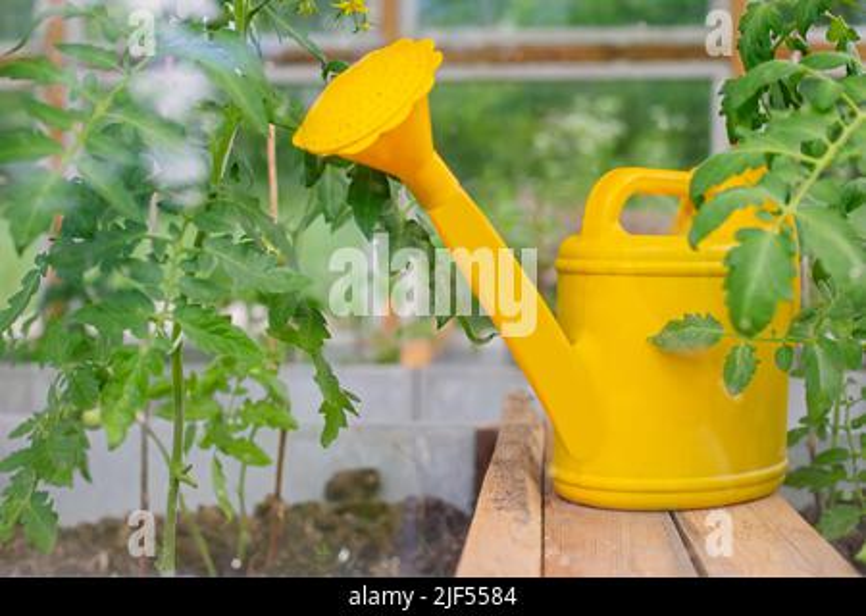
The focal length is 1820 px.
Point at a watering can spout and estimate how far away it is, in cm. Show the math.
Location: (407, 154)
Endpoints: (353, 66), (584, 436)
Size in pixels = sqrt((584 - 353)^2 + (436 - 66)^2) = 436 px
Physical size: about 39.2 cm
Distance from the camera = focal length * physical size / size in pixels = 1820 * 39.2 / 436 = 163.6 cm
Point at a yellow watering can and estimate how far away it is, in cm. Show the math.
Location: (603, 314)
Endpoints: (353, 68), (761, 495)
Size in pixels = sqrt((761 - 353)^2 + (495 - 68)^2) = 591 px
Physical size: about 54.7 cm
Distance from the camera = focal length * physical size / size in pixels = 1820 * 54.7 / 591 = 168.5 cm
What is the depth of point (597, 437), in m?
1.694
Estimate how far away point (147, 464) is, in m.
2.173
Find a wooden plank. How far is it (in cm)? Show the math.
Location: (509, 501)
Endpoints: (497, 576), (528, 397)
Size in pixels = sqrt((528 - 497)^2 + (576 - 397)^2) = 182 px
Physical size: about 16.0 cm
Distance from the camera = focal length * physical size / size in pixels = 1820 * 16.0 / 182 = 160.0 cm
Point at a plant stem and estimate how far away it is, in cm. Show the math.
Location: (176, 457)
Endpoints: (170, 574), (179, 324)
Size in pixels = sqrt((179 - 170)^2 + (574 - 324)^2) = 250 px
Physical size: about 23.6 cm
Distance from the camera = focal length * physical size / size in pixels = 1820 * 23.6 / 250 = 171.8 cm
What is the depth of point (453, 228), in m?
1.654
